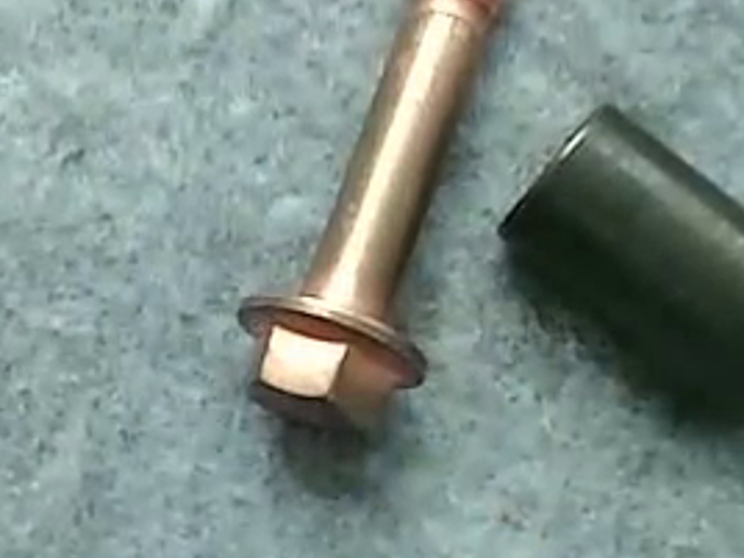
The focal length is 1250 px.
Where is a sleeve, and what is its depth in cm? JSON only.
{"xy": [681, 265], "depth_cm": 12.7}
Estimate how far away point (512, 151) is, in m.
0.14
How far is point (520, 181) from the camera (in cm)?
14.3
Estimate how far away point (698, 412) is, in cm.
14.0
